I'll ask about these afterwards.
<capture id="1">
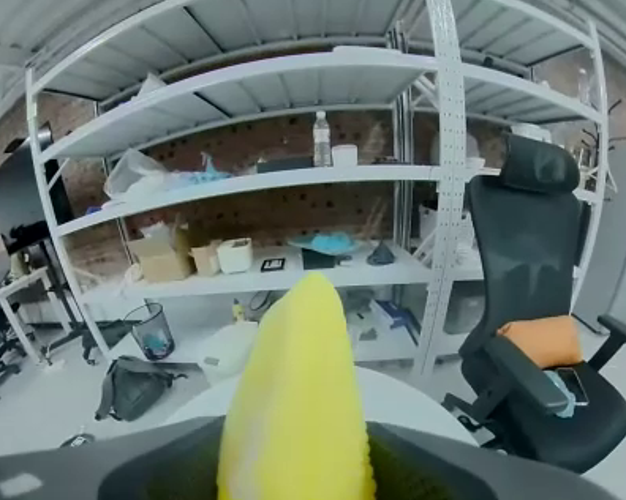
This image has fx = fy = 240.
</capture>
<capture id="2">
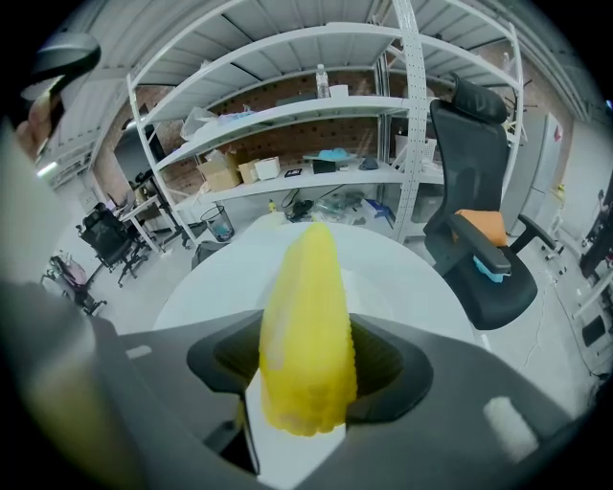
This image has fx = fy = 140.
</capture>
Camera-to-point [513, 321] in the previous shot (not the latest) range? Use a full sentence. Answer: The range from the camera to point [513, 321] in the previous shot (not the latest) is 0.604 meters.
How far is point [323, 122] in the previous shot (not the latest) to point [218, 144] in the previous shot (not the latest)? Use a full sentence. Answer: The straight-line distance between point [323, 122] in the previous shot (not the latest) and point [218, 144] in the previous shot (not the latest) is 0.817 meters.
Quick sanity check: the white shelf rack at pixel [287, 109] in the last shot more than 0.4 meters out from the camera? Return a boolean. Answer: true
